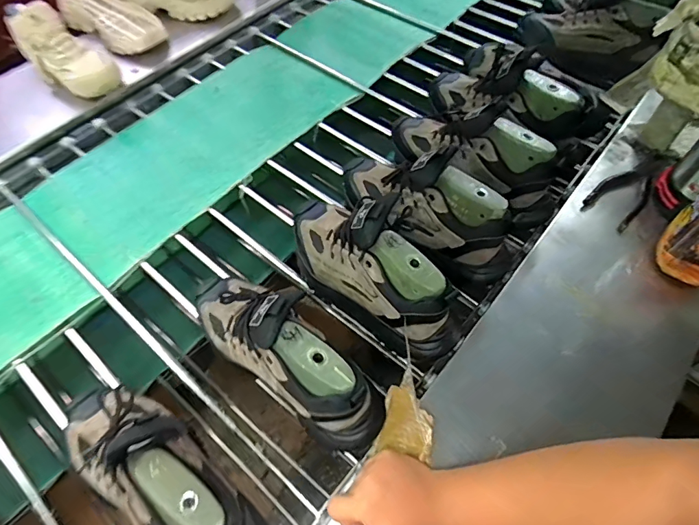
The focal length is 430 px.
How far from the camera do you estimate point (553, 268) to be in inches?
24.93

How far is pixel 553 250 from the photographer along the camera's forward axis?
650 millimetres

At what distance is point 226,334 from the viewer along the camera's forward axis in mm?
538

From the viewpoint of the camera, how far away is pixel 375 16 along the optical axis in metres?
1.14

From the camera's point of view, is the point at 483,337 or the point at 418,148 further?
the point at 418,148

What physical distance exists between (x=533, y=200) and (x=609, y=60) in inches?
19.03

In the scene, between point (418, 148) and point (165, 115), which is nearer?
point (418, 148)

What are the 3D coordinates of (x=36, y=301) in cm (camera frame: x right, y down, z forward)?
(-48.5, 6.0, 67.4)

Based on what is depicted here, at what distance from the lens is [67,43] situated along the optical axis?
0.85 metres

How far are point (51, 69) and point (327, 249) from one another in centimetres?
73.0

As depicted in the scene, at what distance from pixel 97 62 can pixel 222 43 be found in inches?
12.78

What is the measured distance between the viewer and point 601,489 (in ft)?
1.06

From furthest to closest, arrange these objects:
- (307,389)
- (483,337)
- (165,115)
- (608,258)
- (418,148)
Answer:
(165,115), (418,148), (608,258), (483,337), (307,389)

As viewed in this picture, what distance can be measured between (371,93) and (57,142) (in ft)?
2.14

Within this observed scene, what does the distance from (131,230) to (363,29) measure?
77.1cm

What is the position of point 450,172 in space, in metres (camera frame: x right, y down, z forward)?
(0.139, -0.124, 0.600)

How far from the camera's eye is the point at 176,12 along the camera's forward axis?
3.476 ft

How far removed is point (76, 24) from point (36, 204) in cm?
53.8

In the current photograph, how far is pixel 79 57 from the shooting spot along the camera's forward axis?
853 mm

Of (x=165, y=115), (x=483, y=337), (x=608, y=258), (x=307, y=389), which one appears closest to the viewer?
(x=307, y=389)

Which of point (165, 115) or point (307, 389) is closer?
point (307, 389)

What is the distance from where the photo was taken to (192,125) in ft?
2.91

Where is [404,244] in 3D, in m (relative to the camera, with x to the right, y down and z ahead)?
(0.068, -0.022, 0.536)
